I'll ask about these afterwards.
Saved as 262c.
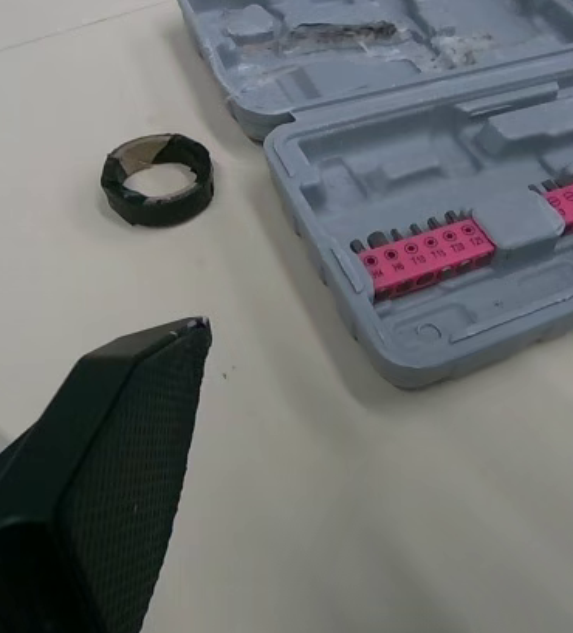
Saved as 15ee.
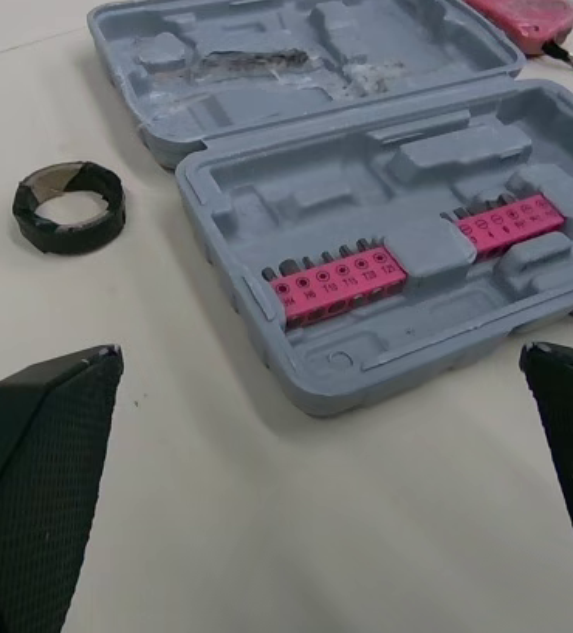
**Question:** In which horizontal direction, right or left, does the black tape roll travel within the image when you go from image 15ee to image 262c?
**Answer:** right

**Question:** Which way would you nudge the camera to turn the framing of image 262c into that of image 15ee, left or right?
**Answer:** right

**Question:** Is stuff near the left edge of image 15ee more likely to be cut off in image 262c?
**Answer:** no

